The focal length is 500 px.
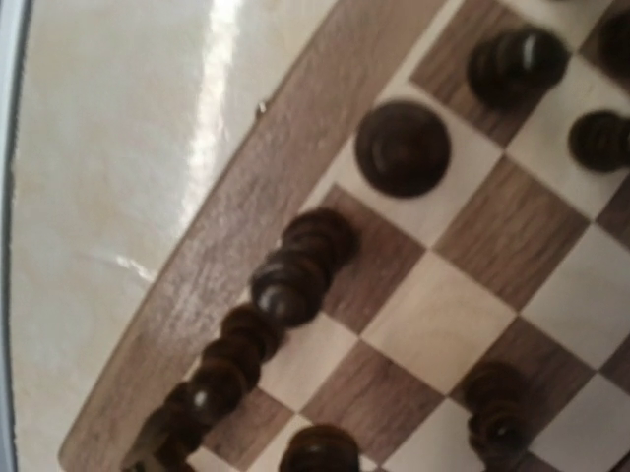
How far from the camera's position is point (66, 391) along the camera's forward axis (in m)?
0.184

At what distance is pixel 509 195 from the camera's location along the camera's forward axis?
0.393 ft

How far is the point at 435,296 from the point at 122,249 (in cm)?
10.5

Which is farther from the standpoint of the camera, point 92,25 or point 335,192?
point 92,25

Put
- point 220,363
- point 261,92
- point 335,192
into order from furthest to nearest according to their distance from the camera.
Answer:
point 261,92 > point 335,192 > point 220,363

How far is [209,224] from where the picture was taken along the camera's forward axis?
0.439ft

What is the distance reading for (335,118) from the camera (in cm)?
12.3

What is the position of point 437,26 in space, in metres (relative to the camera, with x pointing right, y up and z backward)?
(0.031, 0.051, -0.115)

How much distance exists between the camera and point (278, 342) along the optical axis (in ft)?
0.446

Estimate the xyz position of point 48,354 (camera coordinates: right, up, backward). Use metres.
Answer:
(-0.103, -0.046, -0.181)

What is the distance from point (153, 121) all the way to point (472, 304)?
111 mm

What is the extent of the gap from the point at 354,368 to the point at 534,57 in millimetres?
92

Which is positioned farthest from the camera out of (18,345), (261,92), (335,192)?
(18,345)

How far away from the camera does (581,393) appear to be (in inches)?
4.99

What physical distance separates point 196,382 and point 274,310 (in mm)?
29

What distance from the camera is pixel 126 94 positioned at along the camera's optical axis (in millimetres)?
155

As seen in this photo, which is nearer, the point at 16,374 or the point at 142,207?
the point at 142,207

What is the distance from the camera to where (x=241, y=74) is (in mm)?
148

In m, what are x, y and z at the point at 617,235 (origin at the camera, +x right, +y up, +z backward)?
(0.079, 0.000, -0.117)

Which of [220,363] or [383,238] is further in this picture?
[383,238]

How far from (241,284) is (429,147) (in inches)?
3.12

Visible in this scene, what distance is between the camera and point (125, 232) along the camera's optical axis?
16.4 centimetres

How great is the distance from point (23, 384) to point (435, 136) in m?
0.196
